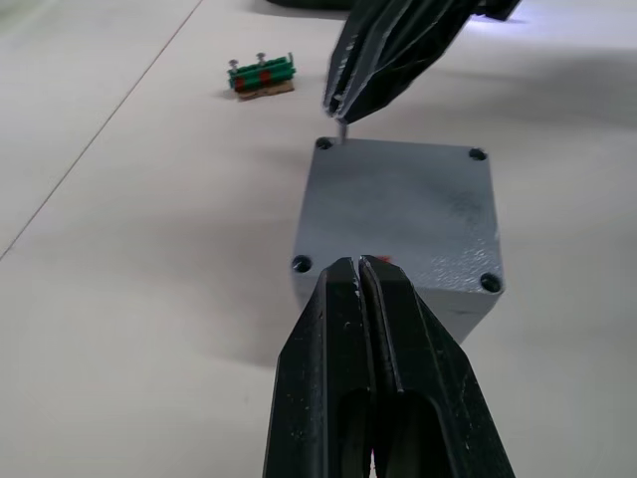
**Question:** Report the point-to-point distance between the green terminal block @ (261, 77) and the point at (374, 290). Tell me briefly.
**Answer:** Roughly 25.4 centimeters.

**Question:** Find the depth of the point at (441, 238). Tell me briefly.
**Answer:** Estimated at 14.1 centimeters.

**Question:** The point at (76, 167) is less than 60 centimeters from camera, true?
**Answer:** Yes

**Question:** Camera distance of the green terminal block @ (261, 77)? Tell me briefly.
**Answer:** Somewhere near 28.8 centimeters.

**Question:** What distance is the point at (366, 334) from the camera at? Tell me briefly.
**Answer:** I'd estimate 6.7 centimeters.

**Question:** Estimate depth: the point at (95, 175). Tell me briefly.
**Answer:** It's roughly 26.0 centimeters from the lens.

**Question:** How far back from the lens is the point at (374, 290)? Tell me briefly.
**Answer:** It's about 7.6 centimeters away.

